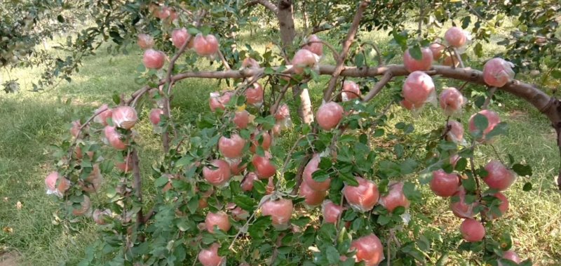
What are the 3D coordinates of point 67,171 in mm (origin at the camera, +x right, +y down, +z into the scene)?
(-526, 95, 1037)

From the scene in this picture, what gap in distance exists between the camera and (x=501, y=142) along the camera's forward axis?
3344 mm

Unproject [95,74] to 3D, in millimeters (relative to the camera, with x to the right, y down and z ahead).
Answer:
(-3062, -976, 6953)

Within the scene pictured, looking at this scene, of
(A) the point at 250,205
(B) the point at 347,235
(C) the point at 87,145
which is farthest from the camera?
(C) the point at 87,145

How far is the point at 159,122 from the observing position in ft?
3.57

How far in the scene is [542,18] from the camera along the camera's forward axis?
1.84 metres

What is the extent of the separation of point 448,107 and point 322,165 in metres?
0.33

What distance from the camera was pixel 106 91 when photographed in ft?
18.5

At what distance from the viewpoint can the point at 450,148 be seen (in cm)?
72

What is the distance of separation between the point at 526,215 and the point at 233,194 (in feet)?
7.18

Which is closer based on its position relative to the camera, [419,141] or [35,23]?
[419,141]

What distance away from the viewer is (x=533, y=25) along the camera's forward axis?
1.97 m

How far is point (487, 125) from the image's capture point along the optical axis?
30.3 inches

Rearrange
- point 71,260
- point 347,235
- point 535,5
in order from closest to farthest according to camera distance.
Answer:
point 347,235 → point 535,5 → point 71,260

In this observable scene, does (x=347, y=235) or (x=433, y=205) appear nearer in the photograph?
(x=347, y=235)

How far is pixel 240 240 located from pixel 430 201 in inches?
56.9

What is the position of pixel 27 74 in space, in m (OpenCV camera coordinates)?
(-4.27, -0.99, 7.09)

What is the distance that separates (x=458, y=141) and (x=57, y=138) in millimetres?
4181

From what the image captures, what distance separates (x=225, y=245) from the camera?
807 mm

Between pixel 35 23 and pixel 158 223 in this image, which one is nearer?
pixel 158 223

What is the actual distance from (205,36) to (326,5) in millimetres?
2403

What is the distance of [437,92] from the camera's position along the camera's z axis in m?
1.03

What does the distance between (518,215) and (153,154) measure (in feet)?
9.12
